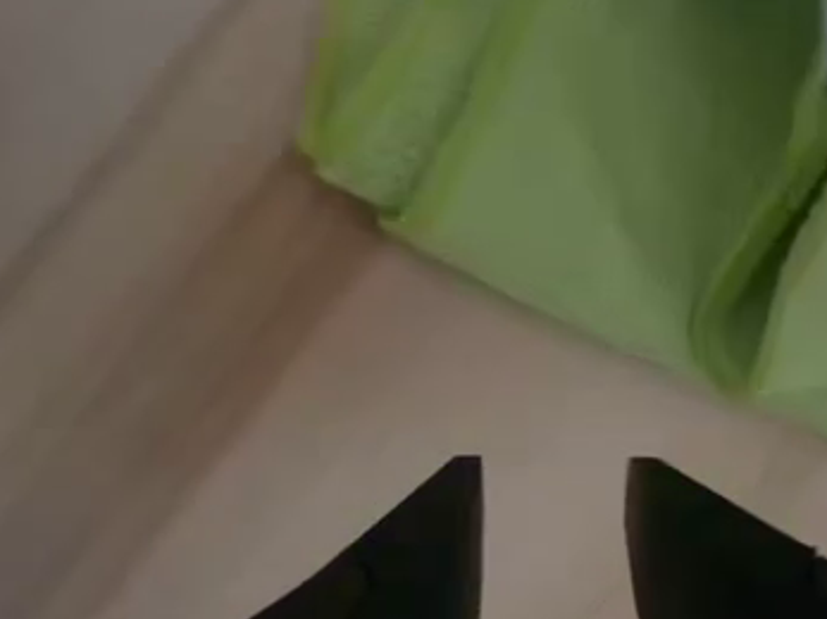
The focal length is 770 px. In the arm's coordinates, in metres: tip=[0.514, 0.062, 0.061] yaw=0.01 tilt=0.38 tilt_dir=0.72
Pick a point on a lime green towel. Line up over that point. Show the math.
Lime green towel: pixel (589, 115)
Going straight down, the gripper lands at: (463, 430)
Offset right in the picture: about 0.027 m
Offset up in the picture: about 0.067 m
Picture right, in the arm's axes = (cos(yaw), sin(yaw)) = (cos(0.01), sin(0.01)) = (1.000, 0.010)
Picture up, in the arm's axes = (-sin(yaw), cos(yaw)) = (-0.010, 1.000)
Move = offset right * picture right + offset up * picture up = 0.027 * (1.000, 0.010) + 0.067 * (-0.010, 1.000) = (0.026, 0.067) m
Target = tip + move = (0.514, 0.062) + (0.026, 0.067) = (0.540, 0.129) m
Distance to move = sqrt(0.026^2 + 0.067^2) = 0.072 m
Lined up before the move (within 0.02 m)? 0.072 >= 0.02, so no
